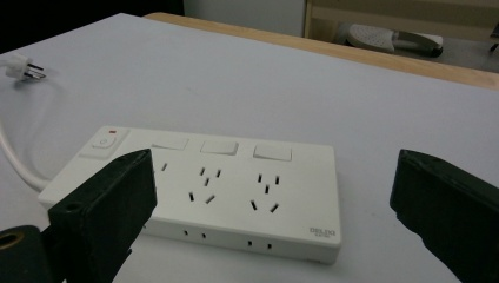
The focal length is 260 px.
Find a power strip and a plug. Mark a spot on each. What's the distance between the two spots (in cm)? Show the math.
Power strip: pixel (246, 191), depth ≈ 17.8 cm
Plug: pixel (19, 71), depth ≈ 34.1 cm
Offset in the image plane ≈ 33.3 cm
Depth offset = 34.1 - 17.8 = 16.3 cm
Total distance = √(offset in the image plane² + depth offset²) = √(33.3² + 16.3²) = 37.1 cm
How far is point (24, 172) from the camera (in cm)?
22.4
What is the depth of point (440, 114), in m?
0.27
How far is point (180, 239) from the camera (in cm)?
17.6
